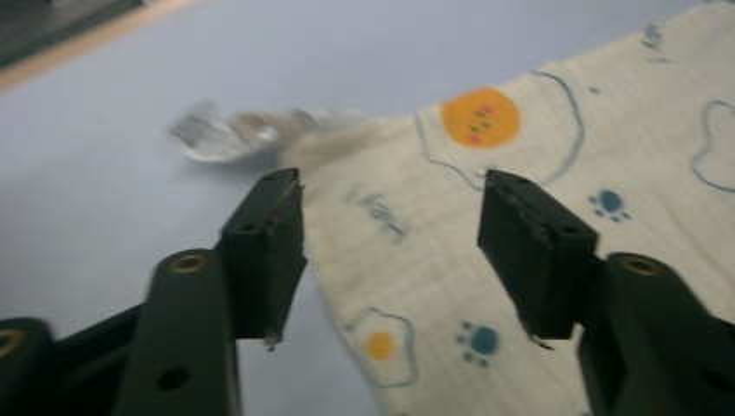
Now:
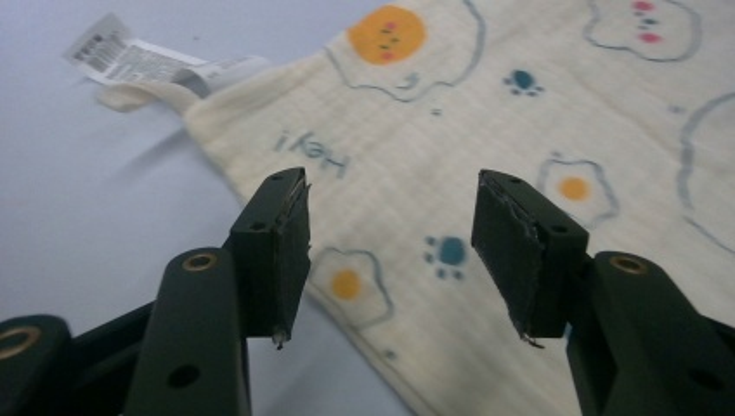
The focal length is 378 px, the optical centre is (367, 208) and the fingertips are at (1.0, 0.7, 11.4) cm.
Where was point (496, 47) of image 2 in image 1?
[590, 161]
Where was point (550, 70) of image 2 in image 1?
[643, 198]
